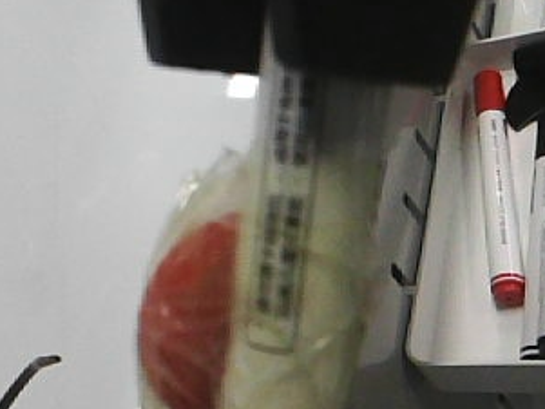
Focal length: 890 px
<question>I'd like the distance from the camera to the surface at (x=55, y=71). Tell me briefly.</question>
<answer>Close to 10.8 inches.</answer>
<question>does the surface at (x=542, y=9) exceed 9 inches in distance from the camera</question>
<answer>yes</answer>
<question>Work out which of the surface at (x=404, y=71) and the surface at (x=525, y=66) is closer to the camera. Answer in a sentence.</question>
<answer>The closer one is the surface at (x=404, y=71).</answer>
<question>How far off is the surface at (x=484, y=71) from whoever took this picture? Answer in a sentence.</question>
<answer>The camera is 19.5 inches from the surface at (x=484, y=71).</answer>
